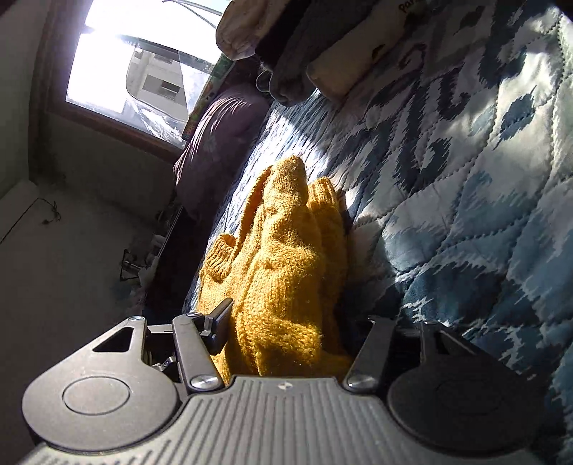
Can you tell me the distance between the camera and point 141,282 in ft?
4.84

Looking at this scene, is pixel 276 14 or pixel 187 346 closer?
pixel 187 346

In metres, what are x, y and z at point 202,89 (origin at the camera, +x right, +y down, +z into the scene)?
(-0.519, -0.981, 1.462)

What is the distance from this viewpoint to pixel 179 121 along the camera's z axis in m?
1.63

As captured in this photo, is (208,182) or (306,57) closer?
(306,57)

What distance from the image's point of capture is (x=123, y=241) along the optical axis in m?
1.99

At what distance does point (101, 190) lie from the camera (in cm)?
201.4

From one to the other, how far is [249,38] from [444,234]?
380 millimetres

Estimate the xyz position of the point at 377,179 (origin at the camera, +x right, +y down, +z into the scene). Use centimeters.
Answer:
(6.7, -4.4, 17.8)

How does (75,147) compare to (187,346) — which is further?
(75,147)

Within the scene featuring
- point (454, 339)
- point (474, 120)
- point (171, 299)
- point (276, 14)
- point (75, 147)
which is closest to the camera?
point (454, 339)

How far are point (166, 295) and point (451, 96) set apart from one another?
1.59m

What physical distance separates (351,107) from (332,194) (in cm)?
13.2

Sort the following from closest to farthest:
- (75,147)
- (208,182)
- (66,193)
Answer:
(208,182) < (75,147) < (66,193)

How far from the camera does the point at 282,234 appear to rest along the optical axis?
13.6cm

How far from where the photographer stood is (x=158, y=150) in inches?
70.23

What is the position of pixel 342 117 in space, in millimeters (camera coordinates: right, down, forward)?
(70, -147, 285)

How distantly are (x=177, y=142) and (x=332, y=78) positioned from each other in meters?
1.77

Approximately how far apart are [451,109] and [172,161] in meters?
2.04

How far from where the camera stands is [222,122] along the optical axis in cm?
114.7

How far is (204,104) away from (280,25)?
147.2 cm

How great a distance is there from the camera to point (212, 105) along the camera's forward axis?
1364 millimetres

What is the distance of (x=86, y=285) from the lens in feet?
5.24
